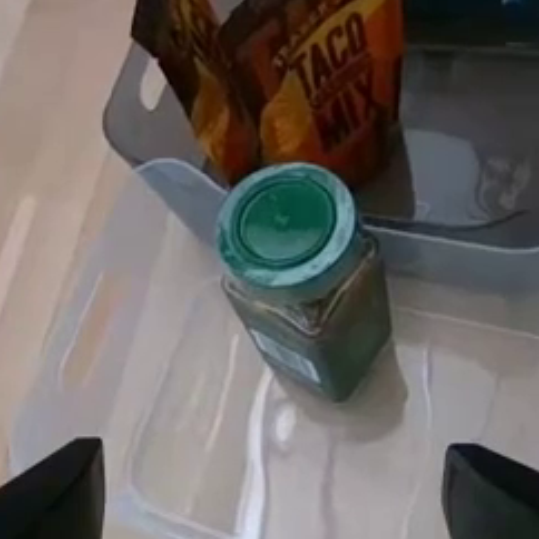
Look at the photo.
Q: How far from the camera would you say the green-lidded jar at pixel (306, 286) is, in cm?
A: 22.0cm
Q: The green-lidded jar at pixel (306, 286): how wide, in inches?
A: 2.0in
